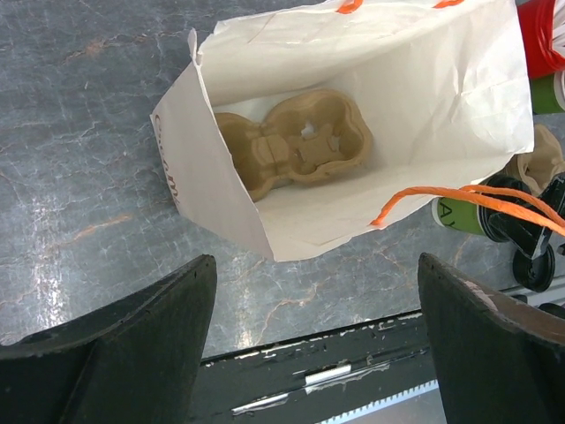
Q1. In this image, is the surface at (163,60) over 20 centimetres away from the camera?
A1. Yes

Q2. In this image, is the surface at (422,389) over 110 centimetres away from the camera?
A2. No

Q3. In this image, is the surface at (402,240) over 40 centimetres away from the camera?
A3. Yes

Q4. In this image, is the surface at (50,199) over 20 centimetres away from the camera?
A4. Yes

Q5. In this image, is the surface at (411,17) over 20 centimetres away from the camera?
A5. Yes

Q6. In this image, is the surface at (540,340) over 4 centimetres away from the camera?
A6. Yes

Q7. What's the depth to the surface at (513,356)? Round it.
A7. Roughly 7 centimetres.

